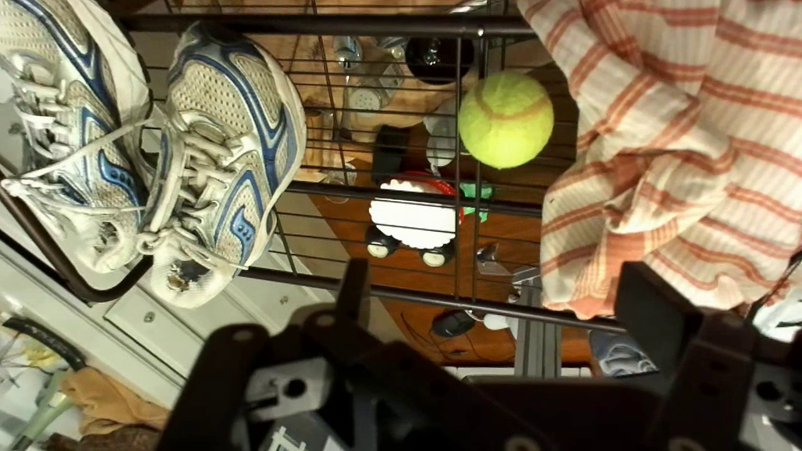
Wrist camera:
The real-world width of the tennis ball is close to 61 millimetres.
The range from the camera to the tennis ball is 286 millimetres.
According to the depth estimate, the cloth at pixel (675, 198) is 269 millimetres from the camera.
